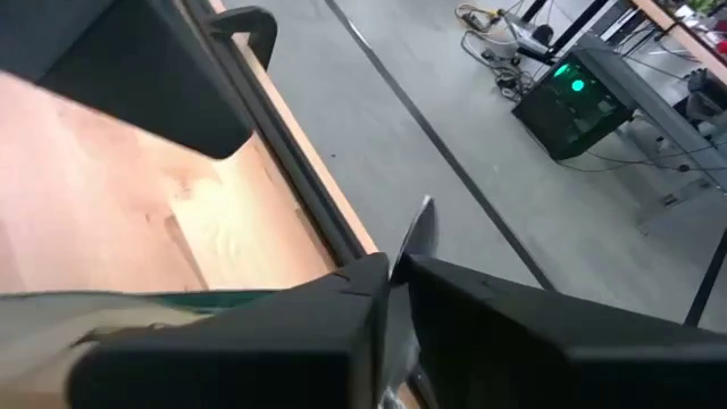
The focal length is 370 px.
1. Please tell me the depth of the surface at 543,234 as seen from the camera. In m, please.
It's roughly 1.93 metres from the lens.
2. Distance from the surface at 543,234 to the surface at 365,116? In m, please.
Approximately 1.10 metres.
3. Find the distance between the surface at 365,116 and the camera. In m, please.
It's about 1.82 metres away.
